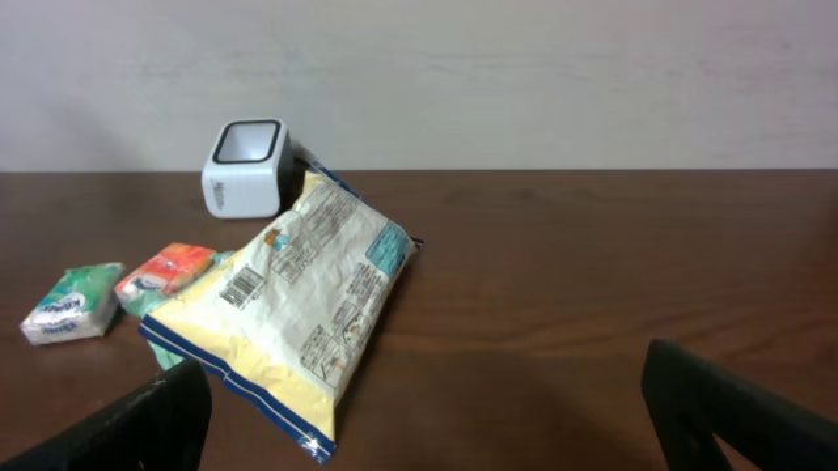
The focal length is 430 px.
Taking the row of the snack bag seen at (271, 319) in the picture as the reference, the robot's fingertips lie below it.
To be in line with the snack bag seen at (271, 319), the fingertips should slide 87 millimeters left.
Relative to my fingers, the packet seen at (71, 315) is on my left.
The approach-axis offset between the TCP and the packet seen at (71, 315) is 197 millimeters.
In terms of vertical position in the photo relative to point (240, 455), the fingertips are further up.
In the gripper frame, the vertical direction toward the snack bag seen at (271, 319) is down.
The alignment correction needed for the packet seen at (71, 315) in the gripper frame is 269 millimeters left and 123 millimeters down.
